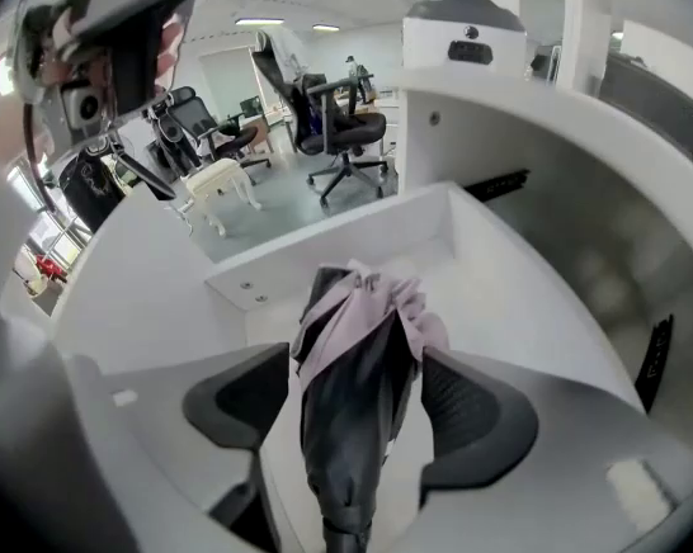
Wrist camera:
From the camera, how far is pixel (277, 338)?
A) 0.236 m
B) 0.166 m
A
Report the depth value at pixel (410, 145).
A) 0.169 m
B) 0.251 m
A
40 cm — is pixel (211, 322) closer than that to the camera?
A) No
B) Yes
B
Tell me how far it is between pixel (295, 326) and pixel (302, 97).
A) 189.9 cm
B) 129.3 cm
B
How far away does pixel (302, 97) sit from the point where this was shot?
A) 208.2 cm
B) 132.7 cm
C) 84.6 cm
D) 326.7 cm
C
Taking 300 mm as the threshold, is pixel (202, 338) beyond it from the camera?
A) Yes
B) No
B
